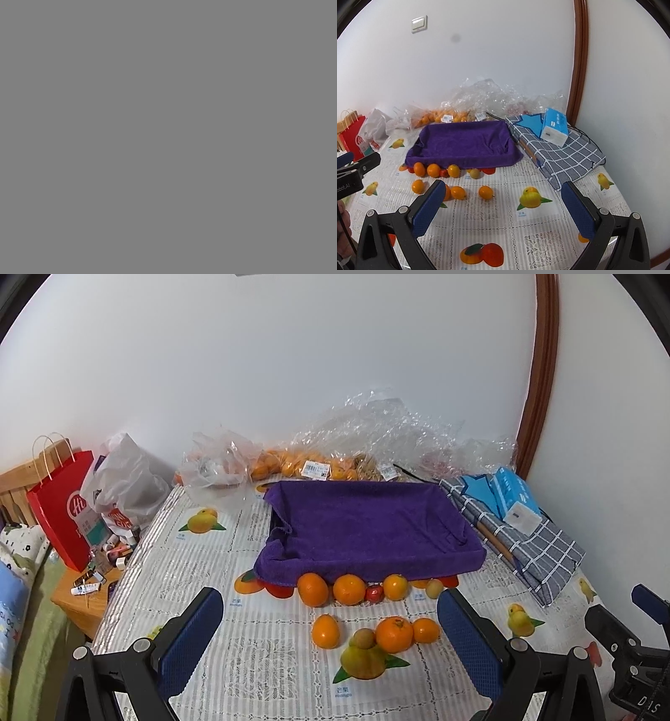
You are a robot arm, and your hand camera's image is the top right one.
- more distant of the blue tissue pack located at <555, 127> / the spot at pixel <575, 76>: The spot at pixel <575, 76>
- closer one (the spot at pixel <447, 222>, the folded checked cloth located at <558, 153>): The spot at pixel <447, 222>
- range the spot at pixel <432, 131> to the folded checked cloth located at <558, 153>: 48.0 cm
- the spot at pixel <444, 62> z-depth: 54.0 cm
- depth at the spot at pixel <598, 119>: 52.1 cm
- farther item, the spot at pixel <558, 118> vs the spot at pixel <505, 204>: The spot at pixel <558, 118>
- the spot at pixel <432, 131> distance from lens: 50.1 cm
